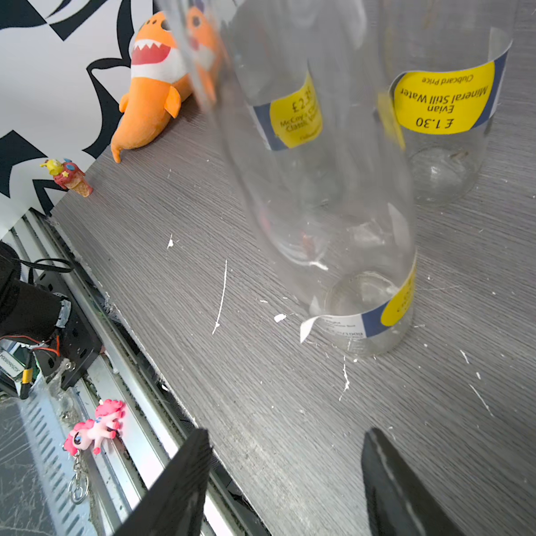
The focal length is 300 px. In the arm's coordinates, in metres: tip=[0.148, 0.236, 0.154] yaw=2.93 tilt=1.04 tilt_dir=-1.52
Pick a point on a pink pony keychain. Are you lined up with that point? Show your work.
Pink pony keychain: at (99, 429)
Going straight down, the gripper lands at: (373, 450)
Gap right in the image ≈ -0.253 m
Gap up in the image ≈ 0.015 m
Image right, in the arm's axes = (cos(yaw), sin(yaw)) = (cos(2.93), sin(2.93)) = (-0.978, 0.210)
Image up, in the arm's axes = (-sin(yaw), cos(yaw)) = (-0.210, -0.978)
Move = gap right * image right + gap up * image up = -0.253 * (-0.978, 0.210) + 0.015 * (-0.210, -0.978) = (0.244, -0.068) m
Target = tip + move = (0.148, 0.236) + (0.244, -0.068) = (0.392, 0.168) m
Distance to move = sqrt(0.244^2 + (-0.068)^2) = 0.253 m
Lined up (within 0.02 m)? 0.253 >= 0.02, so no
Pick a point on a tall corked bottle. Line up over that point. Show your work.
Tall corked bottle: at (445, 39)
Going straight down, the gripper lands at: (373, 450)
Gap right in the image ≈ 0.080 m
Gap up in the image ≈ 0.164 m
Image right, in the arm's axes = (cos(yaw), sin(yaw)) = (cos(2.93), sin(2.93)) = (-0.978, 0.210)
Image up, in the arm's axes = (-sin(yaw), cos(yaw)) = (-0.210, -0.978)
Move = gap right * image right + gap up * image up = 0.080 * (-0.978, 0.210) + 0.164 * (-0.210, -0.978) = (-0.113, -0.144) m
Target = tip + move = (0.148, 0.236) + (-0.113, -0.144) = (0.035, 0.092) m
Distance to move = sqrt((-0.113)^2 + (-0.144)^2) = 0.183 m
Lined up before the move (within 0.02 m)? 0.183 >= 0.02, so no
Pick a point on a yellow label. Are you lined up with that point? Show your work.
Yellow label: at (397, 311)
Going straight down, the gripper lands at: (373, 450)
Gap right in the image ≈ 0.033 m
Gap up in the image ≈ 0.064 m
Image right, in the arm's axes = (cos(yaw), sin(yaw)) = (cos(2.93), sin(2.93)) = (-0.978, 0.210)
Image up, in the arm's axes = (-sin(yaw), cos(yaw)) = (-0.210, -0.978)
Move = gap right * image right + gap up * image up = 0.033 * (-0.978, 0.210) + 0.064 * (-0.210, -0.978) = (-0.046, -0.056) m
Target = tip + move = (0.148, 0.236) + (-0.046, -0.056) = (0.102, 0.180) m
Distance to move = sqrt((-0.046)^2 + (-0.056)^2) = 0.072 m
Lined up (within 0.02 m)? 0.072 >= 0.02, so no
